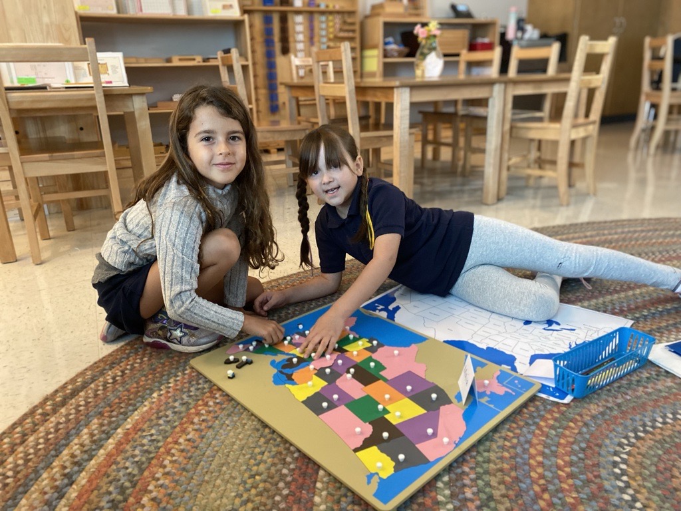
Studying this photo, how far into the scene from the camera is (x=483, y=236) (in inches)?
55.2

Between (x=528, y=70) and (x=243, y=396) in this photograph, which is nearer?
(x=243, y=396)

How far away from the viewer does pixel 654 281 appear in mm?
1418

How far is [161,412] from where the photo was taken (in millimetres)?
1028

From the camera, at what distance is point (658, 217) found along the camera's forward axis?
2.33m

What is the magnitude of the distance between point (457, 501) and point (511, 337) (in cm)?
55

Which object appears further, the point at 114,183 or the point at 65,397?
the point at 114,183

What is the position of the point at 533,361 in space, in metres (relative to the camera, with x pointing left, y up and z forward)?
(-0.44, -0.24, 1.14)

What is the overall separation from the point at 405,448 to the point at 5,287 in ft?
5.15

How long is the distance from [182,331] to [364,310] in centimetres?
49

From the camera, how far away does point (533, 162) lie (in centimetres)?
305

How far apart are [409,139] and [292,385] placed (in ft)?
5.55

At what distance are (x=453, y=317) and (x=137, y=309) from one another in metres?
0.81

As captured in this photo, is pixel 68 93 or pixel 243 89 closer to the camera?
pixel 68 93

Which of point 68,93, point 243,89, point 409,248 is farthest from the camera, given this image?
point 243,89

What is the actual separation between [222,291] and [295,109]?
7.24 ft

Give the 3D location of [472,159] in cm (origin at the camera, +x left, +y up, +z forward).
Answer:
(-104, 76, 397)

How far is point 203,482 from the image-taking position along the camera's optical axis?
2.77 ft

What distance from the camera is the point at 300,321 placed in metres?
1.35

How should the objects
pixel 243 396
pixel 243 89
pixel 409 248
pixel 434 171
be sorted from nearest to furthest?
pixel 243 396
pixel 409 248
pixel 243 89
pixel 434 171

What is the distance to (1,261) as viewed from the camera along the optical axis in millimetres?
1989

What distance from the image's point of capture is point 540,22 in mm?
5758

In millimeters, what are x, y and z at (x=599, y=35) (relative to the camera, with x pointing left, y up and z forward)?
(-2934, 2489, 5719)
